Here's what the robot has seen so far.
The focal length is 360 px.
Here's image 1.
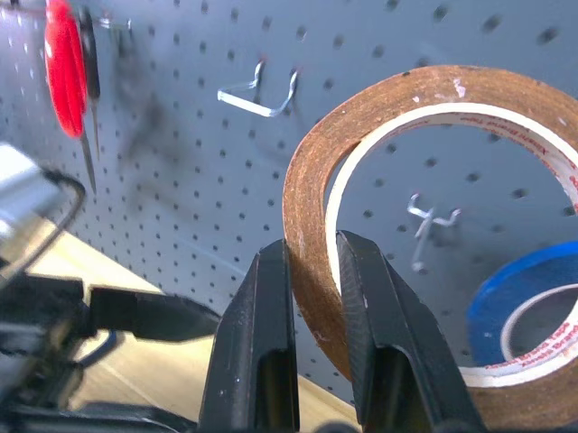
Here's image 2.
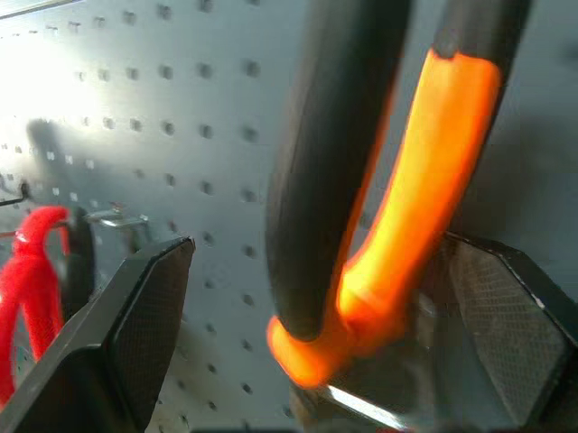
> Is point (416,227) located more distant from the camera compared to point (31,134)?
no
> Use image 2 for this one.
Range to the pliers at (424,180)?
0.083 m
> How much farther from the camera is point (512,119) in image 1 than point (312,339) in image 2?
0.023 m
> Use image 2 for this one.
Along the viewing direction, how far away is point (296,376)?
0.084 m
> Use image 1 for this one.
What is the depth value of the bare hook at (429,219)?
0.229 m
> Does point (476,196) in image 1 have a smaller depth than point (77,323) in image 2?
no
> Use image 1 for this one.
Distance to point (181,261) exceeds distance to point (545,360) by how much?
0.294 m
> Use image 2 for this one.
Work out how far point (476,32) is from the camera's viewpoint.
0.067 m
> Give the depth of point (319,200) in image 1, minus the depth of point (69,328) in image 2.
0.041 m
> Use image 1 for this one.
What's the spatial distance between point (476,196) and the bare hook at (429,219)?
0.031 m
